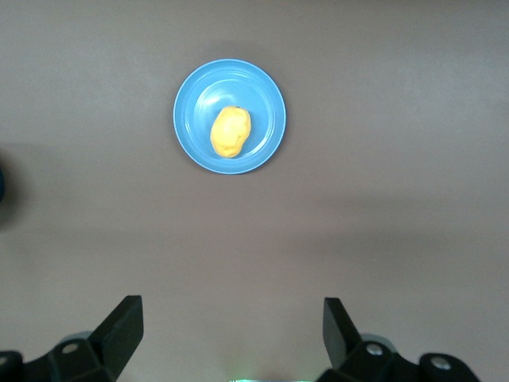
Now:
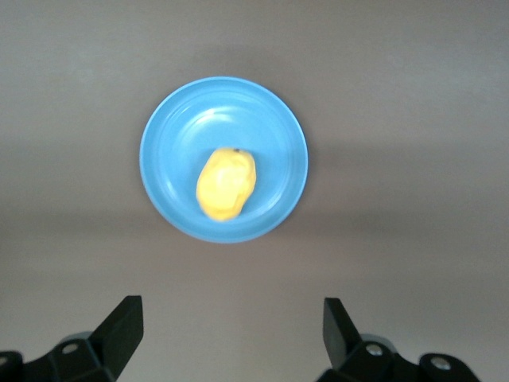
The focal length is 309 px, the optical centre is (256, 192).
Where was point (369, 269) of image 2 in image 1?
[332, 199]
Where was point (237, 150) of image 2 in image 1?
[238, 107]
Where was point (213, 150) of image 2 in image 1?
[222, 108]
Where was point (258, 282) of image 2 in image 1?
[253, 208]
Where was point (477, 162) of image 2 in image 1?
[404, 120]
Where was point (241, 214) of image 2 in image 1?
[240, 154]
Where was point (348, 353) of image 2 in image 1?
on the gripper
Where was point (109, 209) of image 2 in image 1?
[148, 152]
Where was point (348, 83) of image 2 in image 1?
[312, 65]
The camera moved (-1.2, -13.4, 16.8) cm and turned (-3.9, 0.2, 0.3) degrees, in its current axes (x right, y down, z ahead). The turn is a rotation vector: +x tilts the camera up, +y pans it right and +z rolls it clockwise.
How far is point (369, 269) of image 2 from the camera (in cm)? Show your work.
Match in image 1: (332, 199)
Lens distortion: small
With the camera's turn undone = (332, 199) rotated by (3.9, -0.2, -0.3) degrees = (331, 178)
Disparity in y = 178 - 269 = -91 px
Pixels from centre = 178 - 192 = -14 px
Depth = (focal length * move down - pixels from centre * move ahead) / disparity = (309 * (-13.4) - (-14) * 16.8) / (-91) = (-4140.6 - (-235.2)) / (-91) = -3905.4 / (-91) = 42.9 cm
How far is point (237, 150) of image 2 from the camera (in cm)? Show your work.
Match in image 1: (238, 107)
Lens distortion: small
With the camera's turn undone = (238, 107) rotated by (3.9, -0.2, -0.3) degrees = (236, 84)
Disparity in y = 84 - 150 = -66 px
Pixels from centre = 84 - 192 = -108 px
Depth = (focal length * move down - pixels from centre * move ahead) / disparity = (309 * (-13.4) - (-108) * 16.8) / (-66) = (-4140.6 - (-1814.4)) / (-66) = -2326.2 / (-66) = 35.2 cm
